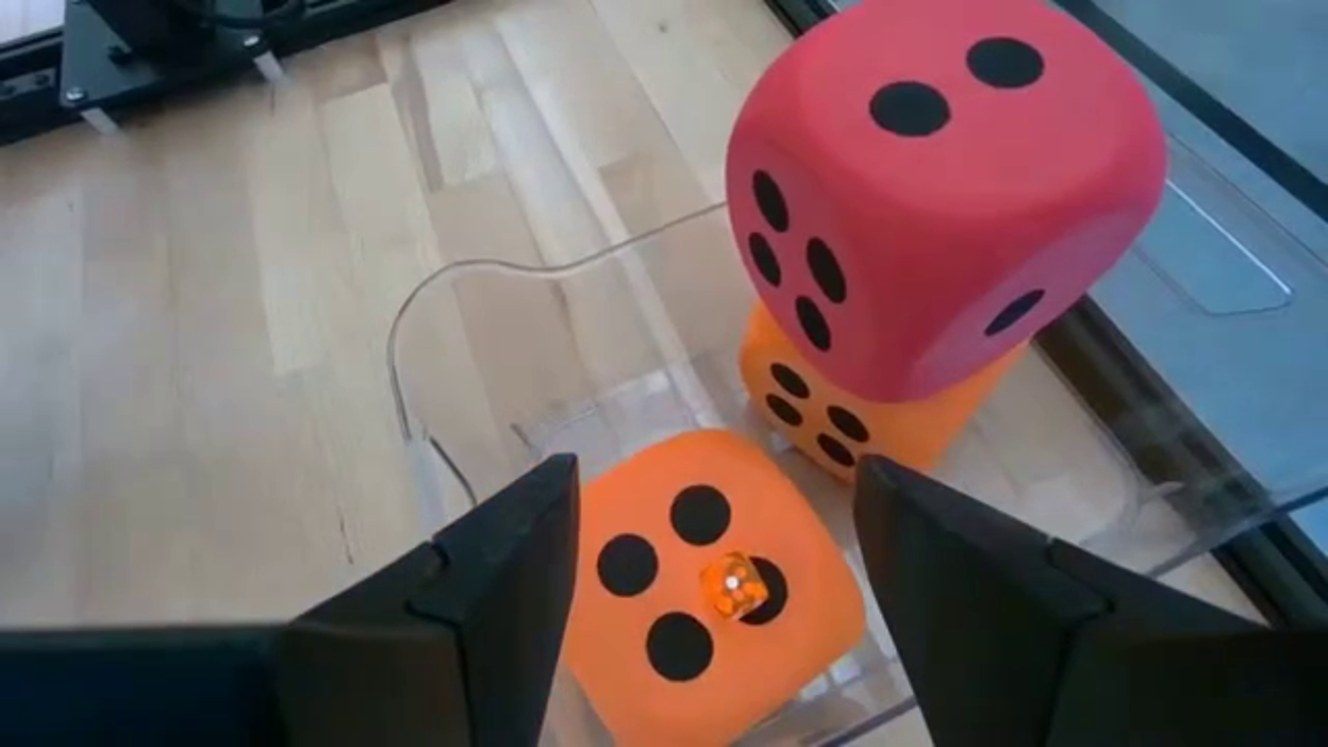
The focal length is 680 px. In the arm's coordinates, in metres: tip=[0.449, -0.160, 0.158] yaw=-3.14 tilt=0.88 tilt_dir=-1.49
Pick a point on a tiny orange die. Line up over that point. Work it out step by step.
Tiny orange die: at (731, 588)
Where the gripper would land: (730, 593)
Offset right in the image ≈ 0.000 m
Offset up in the image ≈ 0.001 m
Image right, in the arm's axes = (cos(yaw), sin(yaw)) = (cos(-3.14), sin(-3.14)) = (-1.000, -0.002)
Image up, in the arm's axes = (-sin(yaw), cos(yaw)) = (0.002, -1.000)
Move = offset right × image right + offset up × image up = 0.000 × (-1.000, -0.002) + 0.001 × (0.002, -1.000) = (0.000, -0.001) m
Goal = tip + move = (0.449, -0.160) + (0.000, -0.001) = (0.449, -0.161) m
Length of the move = √(0.000² + (-0.001)²) = 0.001 m
Lined up already (within 0.02 m)? 0.001 < 0.02, so yes
